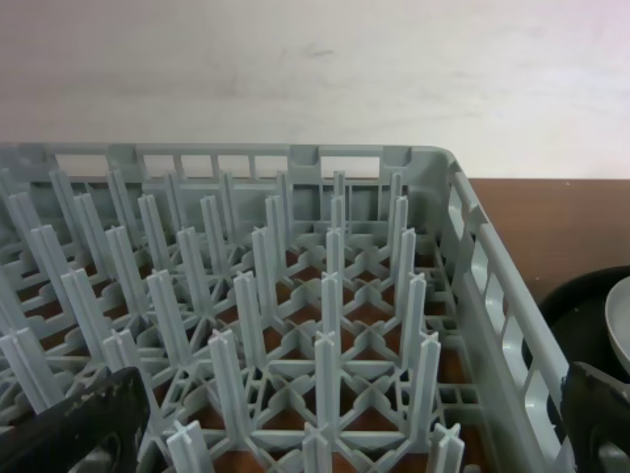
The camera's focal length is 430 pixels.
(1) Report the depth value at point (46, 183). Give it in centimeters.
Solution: 47.2 cm
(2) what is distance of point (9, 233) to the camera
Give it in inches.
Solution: 18.8 in
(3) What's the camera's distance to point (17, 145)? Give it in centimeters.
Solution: 46.3 cm
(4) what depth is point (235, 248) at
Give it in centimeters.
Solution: 43.5 cm
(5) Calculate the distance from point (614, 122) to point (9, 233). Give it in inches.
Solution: 30.0 in
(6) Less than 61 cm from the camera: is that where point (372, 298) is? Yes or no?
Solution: yes
